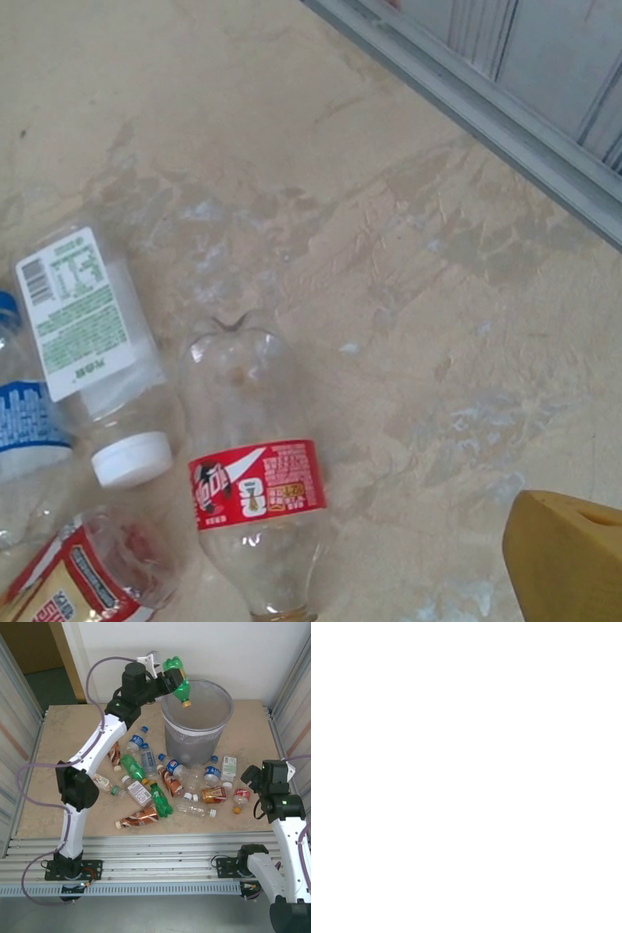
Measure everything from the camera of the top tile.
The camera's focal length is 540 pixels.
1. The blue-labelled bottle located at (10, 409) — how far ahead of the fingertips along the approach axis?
17.0 centimetres
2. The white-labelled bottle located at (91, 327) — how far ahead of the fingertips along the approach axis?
19.2 centimetres
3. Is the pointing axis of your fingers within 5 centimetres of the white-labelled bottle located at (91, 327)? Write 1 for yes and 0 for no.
0
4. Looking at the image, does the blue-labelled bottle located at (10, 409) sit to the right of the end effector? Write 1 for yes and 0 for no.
0
